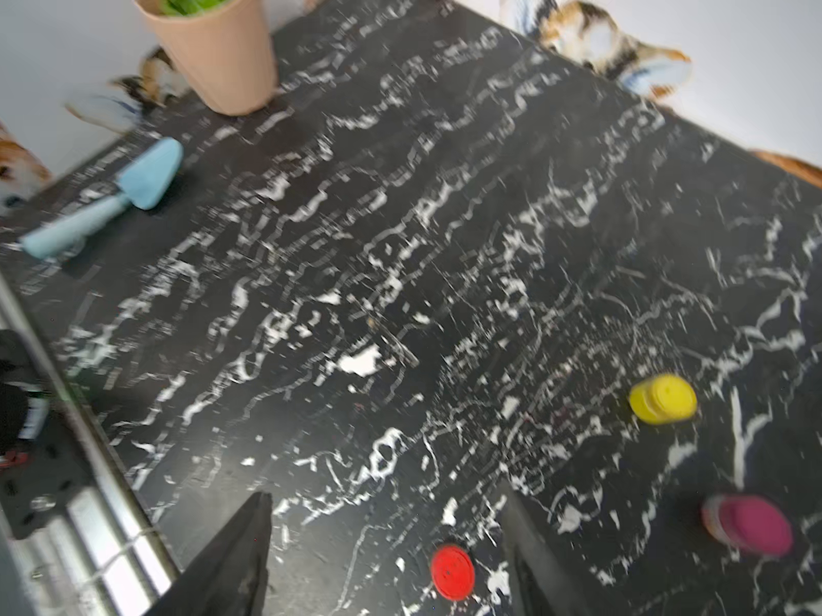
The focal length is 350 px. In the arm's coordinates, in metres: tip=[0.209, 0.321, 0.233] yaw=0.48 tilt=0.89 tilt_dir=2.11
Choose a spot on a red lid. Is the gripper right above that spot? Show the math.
Red lid: at (451, 568)
Where the gripper would land: (405, 490)
Gap right in the image: about 0.035 m
Gap up in the image: about -0.050 m
Image right, in the arm's axes = (cos(yaw), sin(yaw)) = (cos(0.48), sin(0.48)) = (0.887, 0.462)
Image up, in the arm's axes = (-sin(yaw), cos(yaw)) = (-0.462, 0.887)
Move = gap right * image right + gap up * image up = 0.035 * (0.887, 0.462) + (-0.050) * (-0.462, 0.887) = (0.054, -0.028) m
New position = tip + move = (0.209, 0.321) + (0.054, -0.028) = (0.263, 0.293) m
Length of the move = sqrt(0.054^2 + (-0.028)^2) = 0.061 m
Lined up (within 0.02 m)? 0.061 >= 0.02, so no
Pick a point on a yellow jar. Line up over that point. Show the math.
Yellow jar: at (664, 396)
Where the gripper would land: (405, 490)
Gap right in the image: about 0.209 m
Gap up in the image: about 0.066 m
Image right, in the arm's axes = (cos(yaw), sin(yaw)) = (cos(0.48), sin(0.48)) = (0.887, 0.462)
Image up, in the arm's axes = (-sin(yaw), cos(yaw)) = (-0.462, 0.887)
Move = gap right * image right + gap up * image up = 0.209 * (0.887, 0.462) + 0.066 * (-0.462, 0.887) = (0.155, 0.155) m
New position = tip + move = (0.209, 0.321) + (0.155, 0.155) = (0.364, 0.476) m
Length of the move = sqrt(0.155^2 + 0.155^2) = 0.219 m
Lined up before moving (within 0.02 m)? 0.219 >= 0.02, so no
